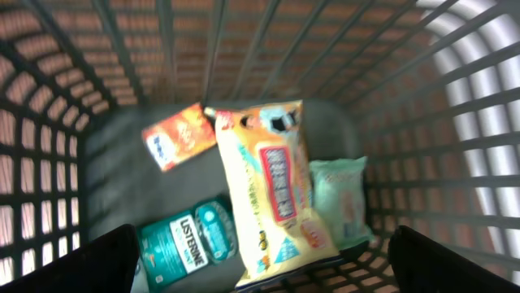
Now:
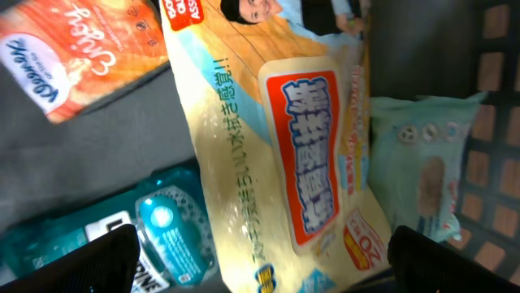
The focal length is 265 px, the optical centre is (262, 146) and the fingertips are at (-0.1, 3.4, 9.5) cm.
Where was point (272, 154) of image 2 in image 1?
[263, 178]
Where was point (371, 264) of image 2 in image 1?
[318, 245]
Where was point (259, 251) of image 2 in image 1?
[258, 224]
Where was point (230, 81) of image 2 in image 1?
[244, 149]
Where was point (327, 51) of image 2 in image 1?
[283, 138]
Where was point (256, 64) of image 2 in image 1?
[254, 143]
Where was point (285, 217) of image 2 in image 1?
[269, 207]
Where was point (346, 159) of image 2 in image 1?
[298, 189]
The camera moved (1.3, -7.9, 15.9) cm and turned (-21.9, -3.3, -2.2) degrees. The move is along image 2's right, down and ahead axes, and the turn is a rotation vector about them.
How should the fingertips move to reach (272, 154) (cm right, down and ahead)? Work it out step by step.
Match in image 1: (263, 178)
Lens distortion: small
Corrected for the turn = (263, 178) rotated by (21.9, 3.3, 2.2) degrees = (279, 75)
Disparity in y = 75 − 154 = -79 px
Pixels from centre = 75 − 146 = -71 px
Depth = (focal length × move down − pixels from centre × move ahead) / disparity = (265 × (-7.9) − (-71) × 15.9) / (-79) = (-2093.5 − (-1128.9)) / (-79) = -964.6 / (-79) = 12.2 cm
Right of the camera = (x − centre x) × depth / focal length = (272 − 262) × 12.2 / 265 = 0.5 cm
Down from the camera = (y − centre y) × depth / focal length = (154 − 146) × 12.2 / 265 = 0.4 cm
From the fingertips = (right, down, depth) − fingertips = (0.5, 0.4, 12.2) − (-0.1, 3.4, 9.5) = (0.6, -3.0, 2.7) cm
If I closed now, would that point be between the fingertips? no
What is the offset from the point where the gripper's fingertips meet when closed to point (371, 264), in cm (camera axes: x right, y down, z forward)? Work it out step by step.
Match in image 1: (318, 245)
Lens distortion: small
Corrected for the turn = (318, 245) rotated by (21.9, 3.3, 2.2) degrees = (328, 142)
Disparity in y = 142 − 264 = -122 px
Pixels from centre = 142 − 146 = -4 px
Depth = (focal length × move down − pixels from centre × move ahead) / disparity = (265 × (-7.9) − (-4) × 15.9) / (-122) = (-2093.5 − (-63.6)) / (-122) = -2029.9 / (-122) = 16.6 cm
Right of the camera = (x − centre x) × depth / focal length = (371 − 262) × 16.6 / 265 = 6.8 cm
Down from the camera = (y − centre y) × depth / focal length = (264 − 146) × 16.6 / 265 = 7.4 cm
From the fingertips = (right, down, depth) − fingertips = (6.8, 7.4, 16.6) − (-0.1, 3.4, 9.5) = (6.9, 4.0, 7.1) cm
If I closed now, would that point be between the fingertips? no
